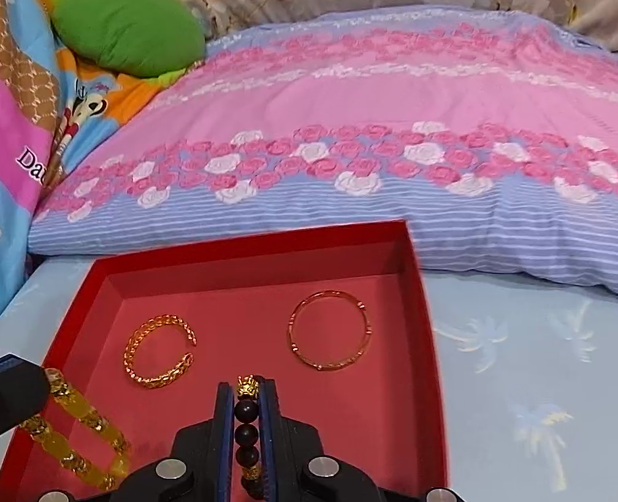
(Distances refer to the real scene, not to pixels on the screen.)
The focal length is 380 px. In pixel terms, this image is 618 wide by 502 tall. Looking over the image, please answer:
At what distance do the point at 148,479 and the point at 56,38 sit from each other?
0.830m

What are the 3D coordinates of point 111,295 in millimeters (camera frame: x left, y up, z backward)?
(165, -34, -287)

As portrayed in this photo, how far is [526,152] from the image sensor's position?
1.032 feet

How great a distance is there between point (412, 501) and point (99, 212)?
394 mm

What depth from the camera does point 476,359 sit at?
0.211 m

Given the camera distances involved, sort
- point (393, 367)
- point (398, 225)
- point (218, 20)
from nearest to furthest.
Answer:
point (393, 367), point (398, 225), point (218, 20)

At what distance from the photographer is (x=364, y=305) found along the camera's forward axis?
0.256m

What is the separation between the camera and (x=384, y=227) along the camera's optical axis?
24.6 cm

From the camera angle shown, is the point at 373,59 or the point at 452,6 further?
the point at 452,6

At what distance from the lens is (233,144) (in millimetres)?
403

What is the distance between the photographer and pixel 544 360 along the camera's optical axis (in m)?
0.199

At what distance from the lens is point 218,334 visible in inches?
10.13

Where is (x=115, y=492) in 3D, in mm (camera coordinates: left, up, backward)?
(38, -49, -58)

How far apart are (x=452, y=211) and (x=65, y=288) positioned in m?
0.369

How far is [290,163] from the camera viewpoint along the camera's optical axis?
0.353 metres

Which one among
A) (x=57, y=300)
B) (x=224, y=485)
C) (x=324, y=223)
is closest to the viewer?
(x=224, y=485)

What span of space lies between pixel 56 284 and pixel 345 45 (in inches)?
25.10

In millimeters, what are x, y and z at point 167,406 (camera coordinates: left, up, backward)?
(90, -100, -219)

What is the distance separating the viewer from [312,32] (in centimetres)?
76.5

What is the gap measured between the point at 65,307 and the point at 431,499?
1.190 feet

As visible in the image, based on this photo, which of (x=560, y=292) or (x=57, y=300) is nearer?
(x=560, y=292)

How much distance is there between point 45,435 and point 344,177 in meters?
0.284

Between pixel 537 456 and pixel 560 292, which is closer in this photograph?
pixel 537 456
